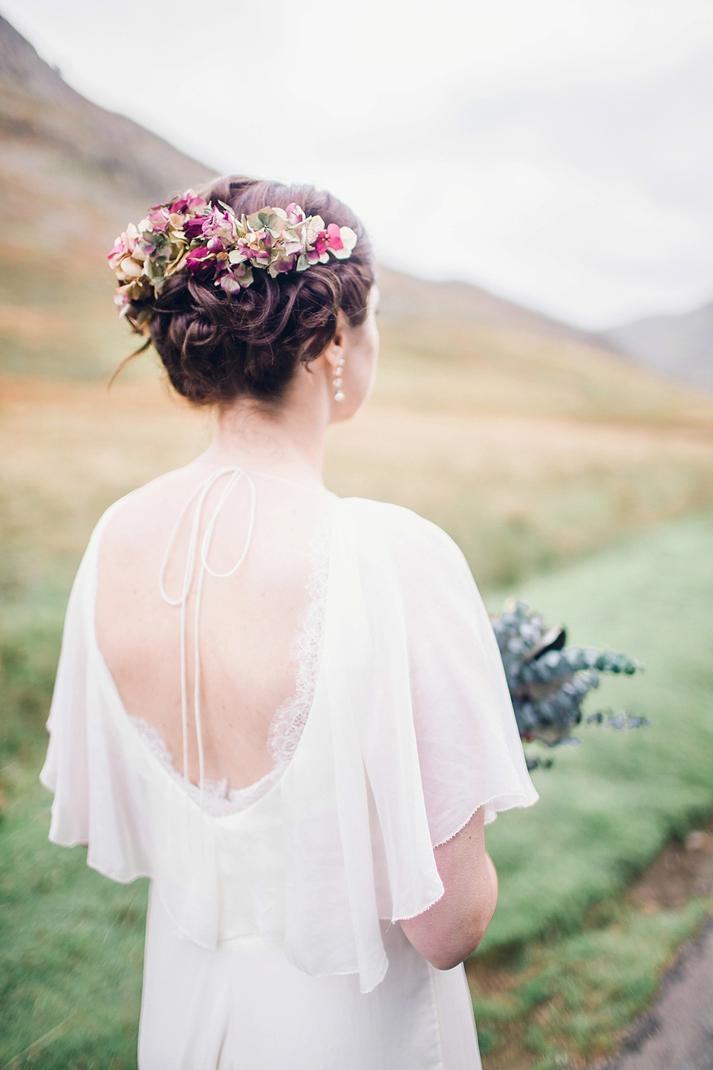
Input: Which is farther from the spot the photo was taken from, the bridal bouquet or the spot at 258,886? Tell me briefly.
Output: Probably the bridal bouquet.
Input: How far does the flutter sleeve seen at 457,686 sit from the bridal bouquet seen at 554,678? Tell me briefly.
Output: Roughly 23.0 cm in a straight line.
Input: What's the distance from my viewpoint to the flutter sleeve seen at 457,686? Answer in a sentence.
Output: It's about 58.3 cm away.
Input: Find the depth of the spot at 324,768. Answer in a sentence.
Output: It's about 57.4 cm away.
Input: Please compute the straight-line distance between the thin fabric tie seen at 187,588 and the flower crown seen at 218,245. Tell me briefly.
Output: About 31.4 cm, straight-line.
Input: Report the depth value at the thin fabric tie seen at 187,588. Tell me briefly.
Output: About 61.3 cm from the camera.
